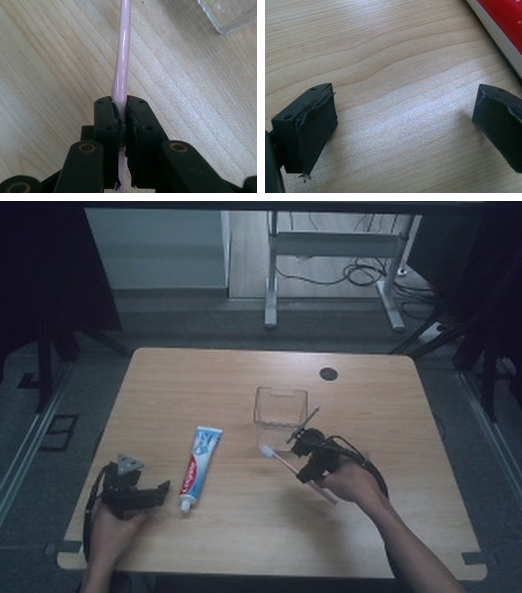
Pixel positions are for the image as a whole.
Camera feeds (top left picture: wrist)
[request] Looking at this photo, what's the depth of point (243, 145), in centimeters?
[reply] Around 15.6 centimeters.
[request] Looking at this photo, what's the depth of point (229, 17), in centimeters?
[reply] Around 15.0 centimeters.
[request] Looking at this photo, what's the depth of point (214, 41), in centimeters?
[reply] Around 15.4 centimeters.
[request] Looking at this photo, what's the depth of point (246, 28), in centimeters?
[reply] Around 15.6 centimeters.
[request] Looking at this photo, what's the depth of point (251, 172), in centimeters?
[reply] Around 15.6 centimeters.
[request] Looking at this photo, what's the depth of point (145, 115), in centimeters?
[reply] Around 8.8 centimeters.
